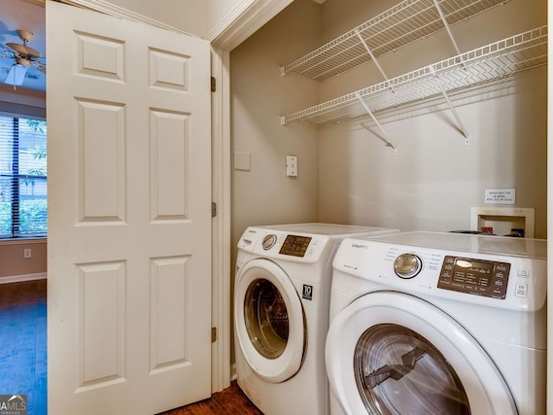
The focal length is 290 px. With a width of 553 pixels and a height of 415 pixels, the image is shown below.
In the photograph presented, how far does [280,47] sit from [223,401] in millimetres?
2214

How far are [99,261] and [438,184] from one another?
1.71 metres

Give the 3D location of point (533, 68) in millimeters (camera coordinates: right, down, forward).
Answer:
(1063, -576, 1213)

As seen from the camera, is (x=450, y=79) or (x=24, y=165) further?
(x=24, y=165)

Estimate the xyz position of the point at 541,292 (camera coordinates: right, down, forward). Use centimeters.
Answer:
(57, 18, 63)

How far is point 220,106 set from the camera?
65.4 inches

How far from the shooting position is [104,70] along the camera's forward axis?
1.34 metres

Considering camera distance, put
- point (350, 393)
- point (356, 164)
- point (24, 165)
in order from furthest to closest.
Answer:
point (24, 165)
point (356, 164)
point (350, 393)

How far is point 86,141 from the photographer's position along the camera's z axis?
51.7 inches

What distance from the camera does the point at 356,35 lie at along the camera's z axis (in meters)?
1.55

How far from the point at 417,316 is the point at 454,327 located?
0.28 feet

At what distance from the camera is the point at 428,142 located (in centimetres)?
158

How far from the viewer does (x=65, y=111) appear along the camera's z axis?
1.27 m

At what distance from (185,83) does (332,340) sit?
1.39 m

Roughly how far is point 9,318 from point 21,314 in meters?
0.11

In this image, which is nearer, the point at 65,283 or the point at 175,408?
the point at 65,283

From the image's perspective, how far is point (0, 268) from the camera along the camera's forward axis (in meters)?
3.83

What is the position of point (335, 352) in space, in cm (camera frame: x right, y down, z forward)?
(20, 49, 99)

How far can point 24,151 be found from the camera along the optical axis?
3.93m

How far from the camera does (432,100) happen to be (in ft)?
5.07

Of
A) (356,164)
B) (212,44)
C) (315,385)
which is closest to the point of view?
(315,385)

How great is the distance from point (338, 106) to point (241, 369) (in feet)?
5.15

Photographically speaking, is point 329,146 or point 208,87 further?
point 329,146
